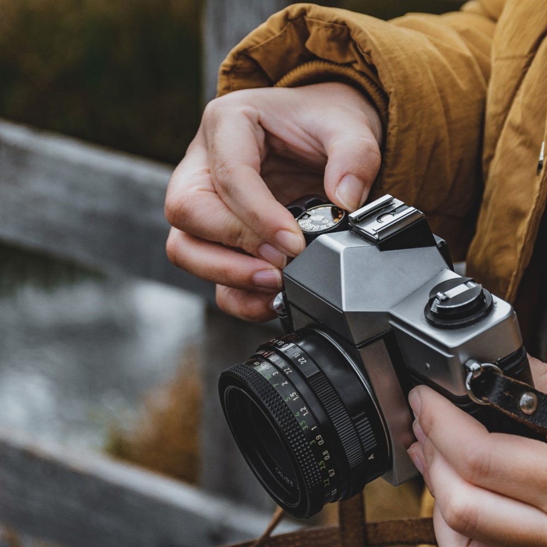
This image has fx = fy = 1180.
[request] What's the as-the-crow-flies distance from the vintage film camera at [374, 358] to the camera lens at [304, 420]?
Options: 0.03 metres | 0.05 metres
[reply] 0.03 metres
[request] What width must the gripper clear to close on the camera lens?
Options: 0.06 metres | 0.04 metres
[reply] 0.06 metres
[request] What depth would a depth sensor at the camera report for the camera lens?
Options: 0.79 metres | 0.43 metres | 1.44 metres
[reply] 0.43 metres
